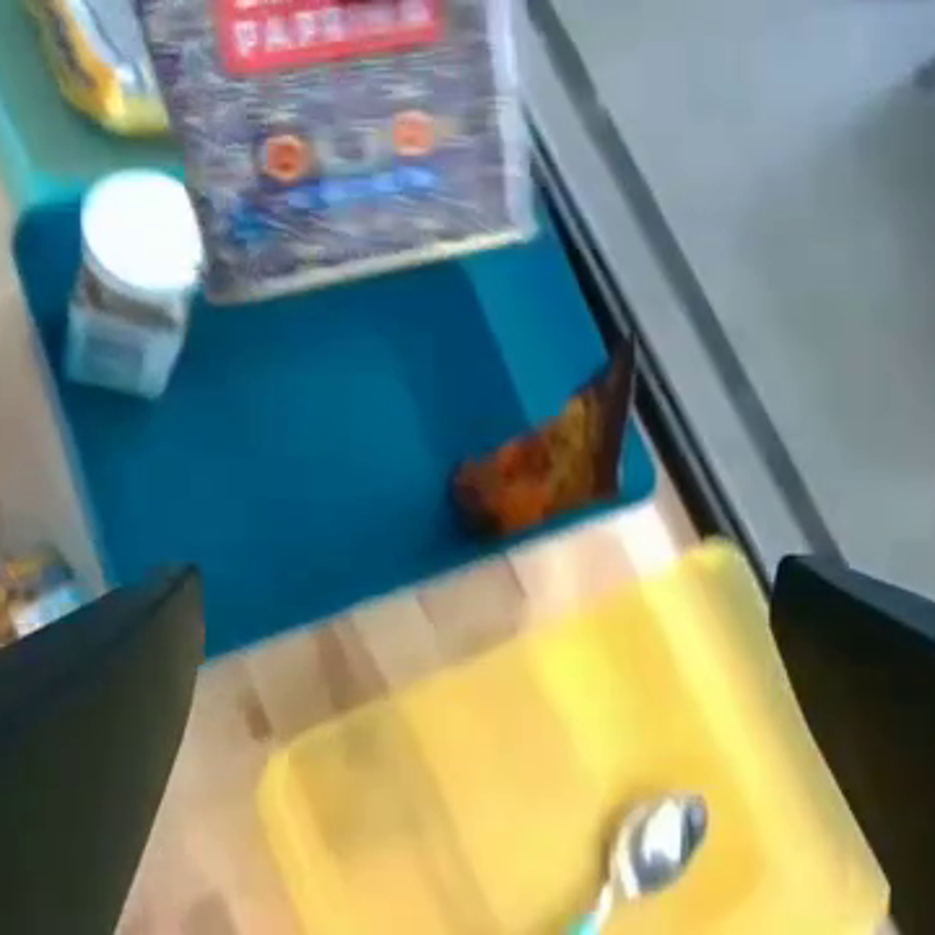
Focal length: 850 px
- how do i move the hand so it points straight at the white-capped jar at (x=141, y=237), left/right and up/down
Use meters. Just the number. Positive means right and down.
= -0.110, -0.026
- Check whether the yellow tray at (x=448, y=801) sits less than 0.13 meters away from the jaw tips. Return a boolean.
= False
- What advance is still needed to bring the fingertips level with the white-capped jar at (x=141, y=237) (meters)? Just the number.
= 0.204
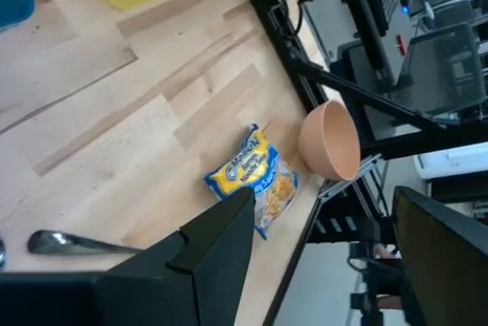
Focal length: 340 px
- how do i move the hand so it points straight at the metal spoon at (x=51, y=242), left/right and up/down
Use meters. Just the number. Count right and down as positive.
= -0.207, 0.114
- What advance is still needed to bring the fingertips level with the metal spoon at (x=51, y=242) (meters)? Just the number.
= 0.129
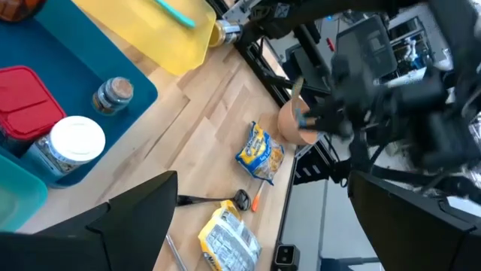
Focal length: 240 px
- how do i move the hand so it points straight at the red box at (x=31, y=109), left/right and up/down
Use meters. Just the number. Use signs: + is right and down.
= -0.209, -0.003
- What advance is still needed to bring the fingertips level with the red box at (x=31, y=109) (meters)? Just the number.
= 0.125
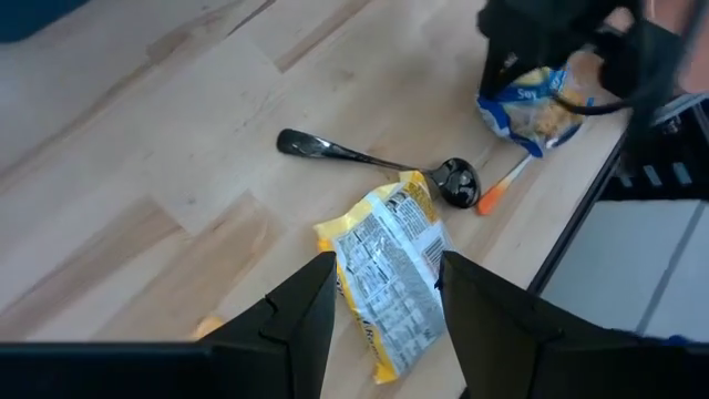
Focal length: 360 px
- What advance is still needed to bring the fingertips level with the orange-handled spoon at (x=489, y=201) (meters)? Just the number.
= 0.239
